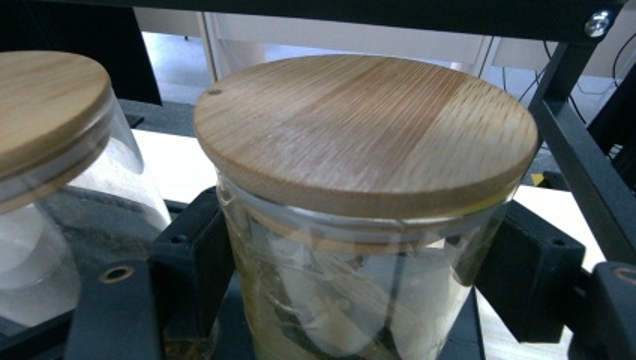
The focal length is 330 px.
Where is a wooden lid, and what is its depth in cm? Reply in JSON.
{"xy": [351, 135], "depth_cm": 6.0}
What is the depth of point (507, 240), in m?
0.08
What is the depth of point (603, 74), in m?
1.25
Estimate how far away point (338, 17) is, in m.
0.14
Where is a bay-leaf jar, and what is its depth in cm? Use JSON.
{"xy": [369, 149], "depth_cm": 5.6}
